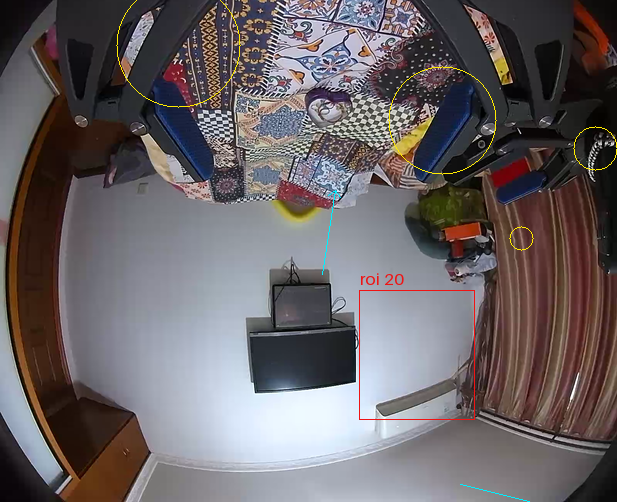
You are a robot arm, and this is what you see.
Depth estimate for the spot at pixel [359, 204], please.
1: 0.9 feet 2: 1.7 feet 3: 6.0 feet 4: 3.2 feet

3: 6.0 feet

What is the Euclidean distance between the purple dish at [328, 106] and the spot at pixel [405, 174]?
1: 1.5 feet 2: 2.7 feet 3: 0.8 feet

2: 2.7 feet

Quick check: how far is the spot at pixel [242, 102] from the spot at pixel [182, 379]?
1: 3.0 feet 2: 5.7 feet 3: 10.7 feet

2: 5.7 feet

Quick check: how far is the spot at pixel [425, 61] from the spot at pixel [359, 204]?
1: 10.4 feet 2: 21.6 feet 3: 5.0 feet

3: 5.0 feet

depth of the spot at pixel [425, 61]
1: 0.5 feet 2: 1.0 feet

2: 1.0 feet

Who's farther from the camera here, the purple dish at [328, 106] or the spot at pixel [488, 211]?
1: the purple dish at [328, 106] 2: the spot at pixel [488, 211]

2: the spot at pixel [488, 211]

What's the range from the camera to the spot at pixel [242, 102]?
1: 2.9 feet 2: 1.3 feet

2: 1.3 feet

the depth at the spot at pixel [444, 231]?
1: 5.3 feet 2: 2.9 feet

1: 5.3 feet

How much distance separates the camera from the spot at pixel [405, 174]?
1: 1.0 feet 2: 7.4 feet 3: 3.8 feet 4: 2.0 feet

3: 3.8 feet

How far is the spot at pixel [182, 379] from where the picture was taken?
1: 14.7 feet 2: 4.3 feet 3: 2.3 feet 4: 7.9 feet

2: 4.3 feet

